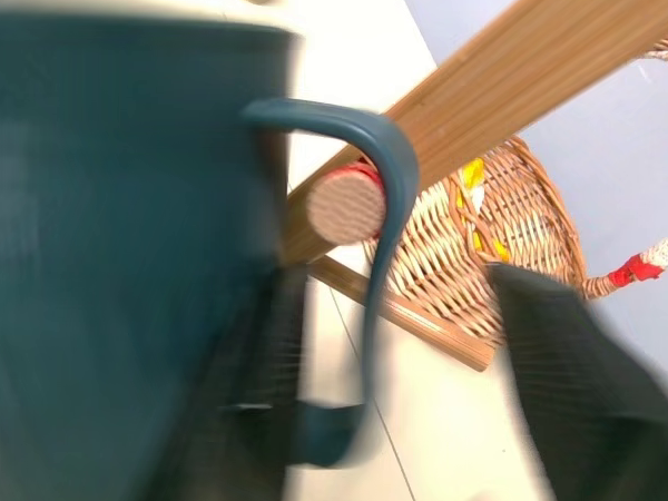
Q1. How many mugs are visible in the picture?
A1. There is one mug visible.

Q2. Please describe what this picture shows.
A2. A dark teal mug with a curved handle is seen close up between blurred dark gripper fingers, with a wooden rack and a wicker basket behind it on a pale tiled floor.

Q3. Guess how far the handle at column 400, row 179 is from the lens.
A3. 79 mm

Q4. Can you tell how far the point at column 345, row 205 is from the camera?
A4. 86 mm

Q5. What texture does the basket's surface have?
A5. Woven wicker

